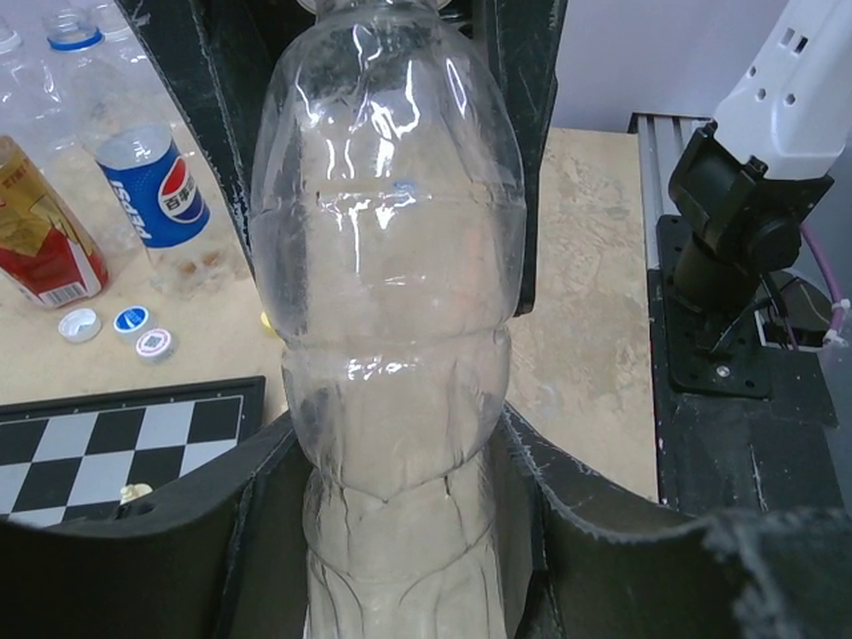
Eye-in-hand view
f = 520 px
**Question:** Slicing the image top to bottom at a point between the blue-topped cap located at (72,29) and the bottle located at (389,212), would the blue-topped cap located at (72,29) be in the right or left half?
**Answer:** left

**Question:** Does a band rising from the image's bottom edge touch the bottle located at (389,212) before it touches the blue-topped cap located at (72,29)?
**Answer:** yes

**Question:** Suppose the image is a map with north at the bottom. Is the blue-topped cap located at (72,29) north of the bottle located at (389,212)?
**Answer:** no

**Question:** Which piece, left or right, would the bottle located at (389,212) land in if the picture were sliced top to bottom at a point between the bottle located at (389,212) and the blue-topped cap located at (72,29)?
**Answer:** right

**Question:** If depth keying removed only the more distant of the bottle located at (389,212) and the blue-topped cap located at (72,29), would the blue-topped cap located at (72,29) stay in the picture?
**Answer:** no

